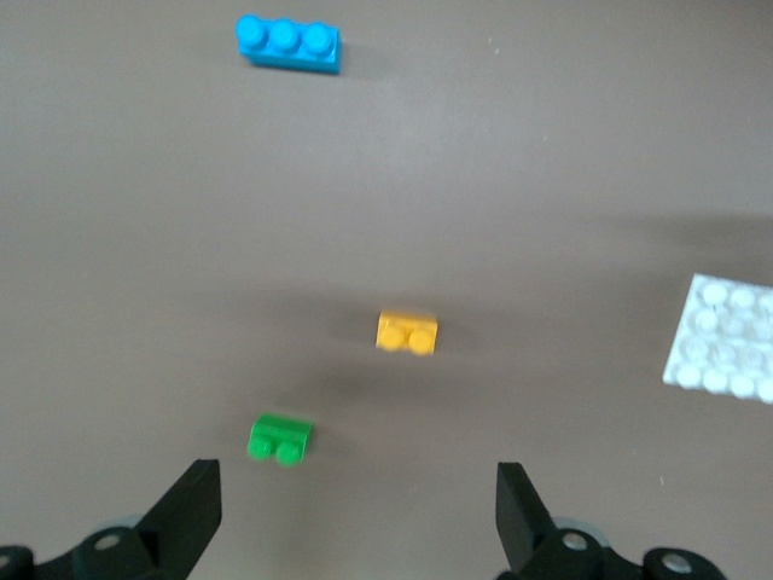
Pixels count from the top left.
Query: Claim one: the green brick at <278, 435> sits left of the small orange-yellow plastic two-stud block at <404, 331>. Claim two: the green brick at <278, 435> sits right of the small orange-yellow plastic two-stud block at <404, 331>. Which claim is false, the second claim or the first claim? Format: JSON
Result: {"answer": "the second claim"}
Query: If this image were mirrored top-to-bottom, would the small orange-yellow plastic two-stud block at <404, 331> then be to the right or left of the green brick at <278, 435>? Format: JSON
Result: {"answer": "right"}
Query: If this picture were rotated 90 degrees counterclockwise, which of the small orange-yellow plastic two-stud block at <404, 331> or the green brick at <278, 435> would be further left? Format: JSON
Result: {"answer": "the small orange-yellow plastic two-stud block"}
